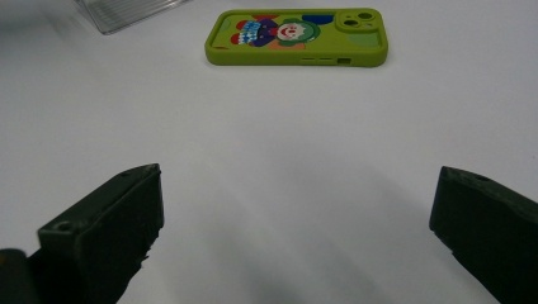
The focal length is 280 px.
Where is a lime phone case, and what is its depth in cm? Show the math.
Position in the image: (320, 36)
Edge pixels: (208, 37), (386, 37)
Size in pixels = 386 - 208 = 178 px
Actual size: about 15.0 cm
Distance from the camera = focal length * actual size / size in pixels = 280 * 15.0 / 178 = 23.6 cm
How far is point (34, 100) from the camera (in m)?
0.232
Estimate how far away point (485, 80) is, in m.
0.199
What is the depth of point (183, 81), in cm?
22.9
